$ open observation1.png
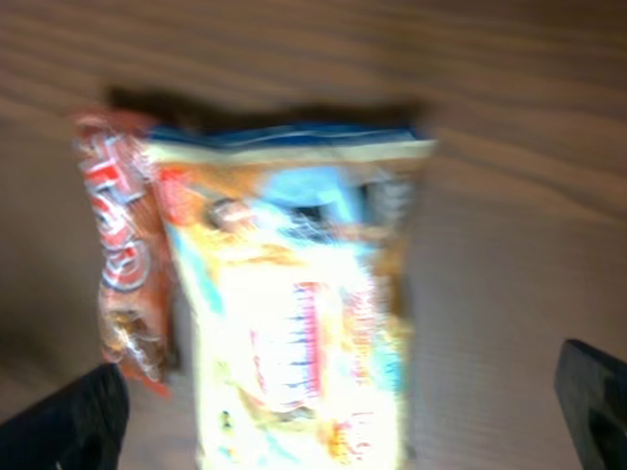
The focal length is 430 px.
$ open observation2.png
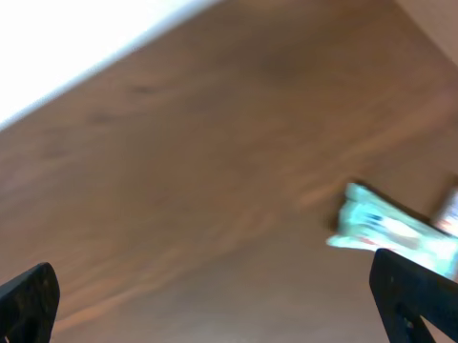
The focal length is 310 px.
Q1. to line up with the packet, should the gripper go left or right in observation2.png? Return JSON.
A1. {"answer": "right"}

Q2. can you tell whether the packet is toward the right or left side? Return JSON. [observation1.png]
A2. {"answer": "left"}

